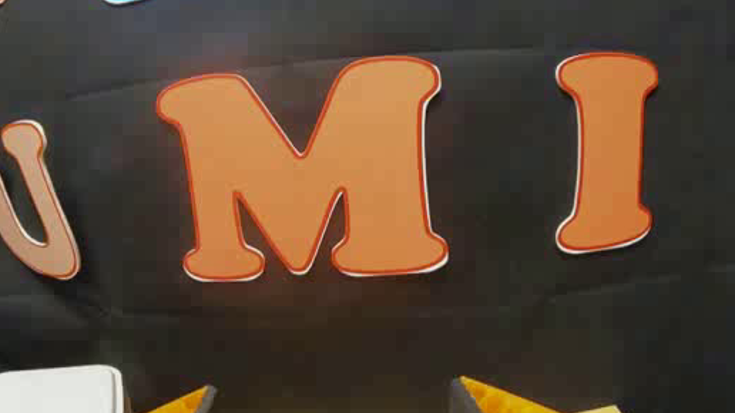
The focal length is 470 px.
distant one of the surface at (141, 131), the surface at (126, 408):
the surface at (141, 131)
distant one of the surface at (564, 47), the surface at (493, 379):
the surface at (493, 379)
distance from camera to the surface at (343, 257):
58.7 cm
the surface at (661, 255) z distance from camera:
59.5 cm
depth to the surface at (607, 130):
55.3 cm
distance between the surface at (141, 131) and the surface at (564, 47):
59.0 cm
